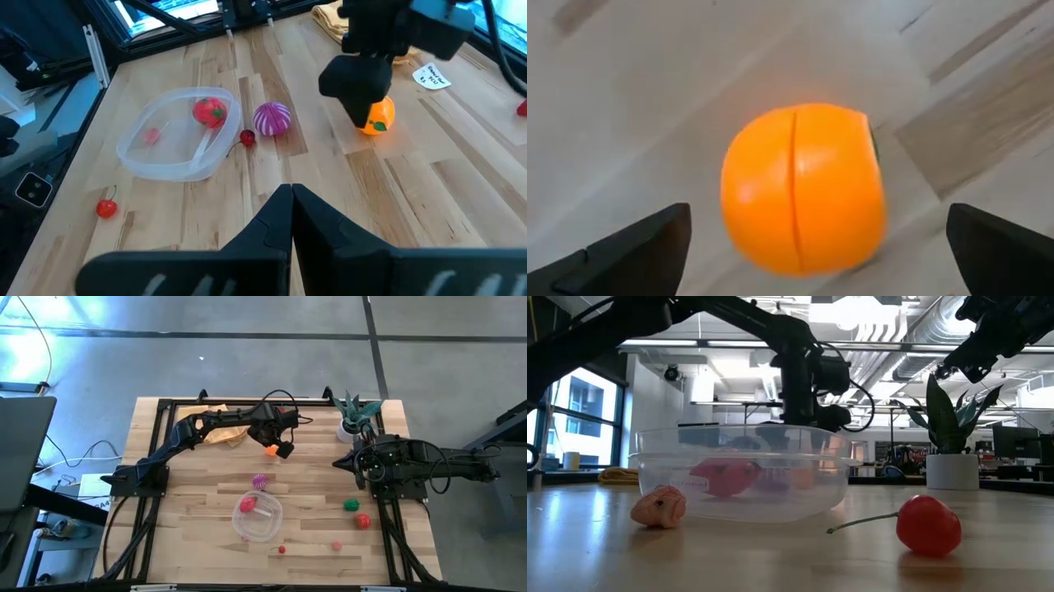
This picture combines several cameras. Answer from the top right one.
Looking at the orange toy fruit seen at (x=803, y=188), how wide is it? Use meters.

0.047 meters

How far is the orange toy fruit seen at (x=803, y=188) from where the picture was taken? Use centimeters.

9.7 centimeters

